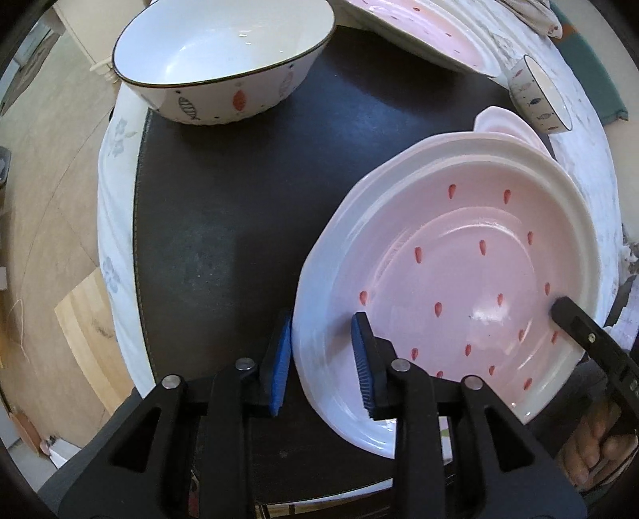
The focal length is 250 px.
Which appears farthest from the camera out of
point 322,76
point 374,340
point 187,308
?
point 322,76

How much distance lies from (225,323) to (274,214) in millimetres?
66

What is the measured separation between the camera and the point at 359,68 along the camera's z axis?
5.96 inches

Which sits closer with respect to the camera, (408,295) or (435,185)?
(435,185)

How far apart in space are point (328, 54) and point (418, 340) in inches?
8.44

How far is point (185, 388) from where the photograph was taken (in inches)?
2.54

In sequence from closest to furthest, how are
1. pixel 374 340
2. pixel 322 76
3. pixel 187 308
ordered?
pixel 374 340 < pixel 187 308 < pixel 322 76

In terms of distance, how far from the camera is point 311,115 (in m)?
0.141

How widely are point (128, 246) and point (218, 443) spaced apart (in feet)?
0.405

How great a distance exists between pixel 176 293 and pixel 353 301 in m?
0.096

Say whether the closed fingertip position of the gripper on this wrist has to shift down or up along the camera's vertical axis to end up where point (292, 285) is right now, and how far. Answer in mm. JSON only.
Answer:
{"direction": "up", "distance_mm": 19}

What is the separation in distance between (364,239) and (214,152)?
0.100m

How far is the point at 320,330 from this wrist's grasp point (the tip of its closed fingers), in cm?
2.5

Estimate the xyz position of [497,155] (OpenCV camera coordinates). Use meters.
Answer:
(0.087, -0.050, 0.092)

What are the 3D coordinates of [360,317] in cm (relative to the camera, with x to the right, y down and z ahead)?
(1.8, 2.7, 10.8)

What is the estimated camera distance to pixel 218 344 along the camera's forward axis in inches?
4.88

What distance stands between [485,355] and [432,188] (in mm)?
117

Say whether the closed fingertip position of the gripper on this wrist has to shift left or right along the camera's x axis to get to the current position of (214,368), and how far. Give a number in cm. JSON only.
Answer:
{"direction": "left", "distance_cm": 6.1}

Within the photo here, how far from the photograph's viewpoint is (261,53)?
0.110m

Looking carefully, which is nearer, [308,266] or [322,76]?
[308,266]

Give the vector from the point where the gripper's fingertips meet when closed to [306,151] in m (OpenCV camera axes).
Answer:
(-0.008, -0.099, 0.009)

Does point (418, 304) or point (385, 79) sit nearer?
point (418, 304)

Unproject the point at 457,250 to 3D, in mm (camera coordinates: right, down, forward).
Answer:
(77, -3, 125)

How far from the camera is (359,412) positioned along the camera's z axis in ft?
0.369

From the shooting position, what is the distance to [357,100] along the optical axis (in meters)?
0.149

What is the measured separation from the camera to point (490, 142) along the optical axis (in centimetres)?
8.8

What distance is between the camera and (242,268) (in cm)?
12.9
